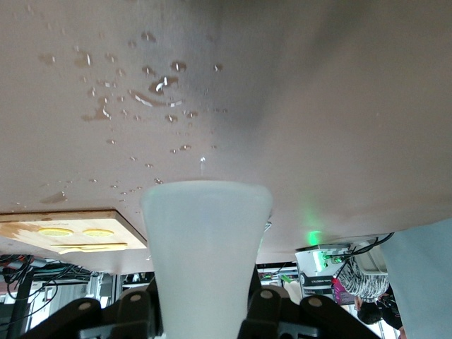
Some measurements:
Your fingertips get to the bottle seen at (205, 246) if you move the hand 0.0 centimeters left, 2.8 centimeters up and 3.3 centimeters back.
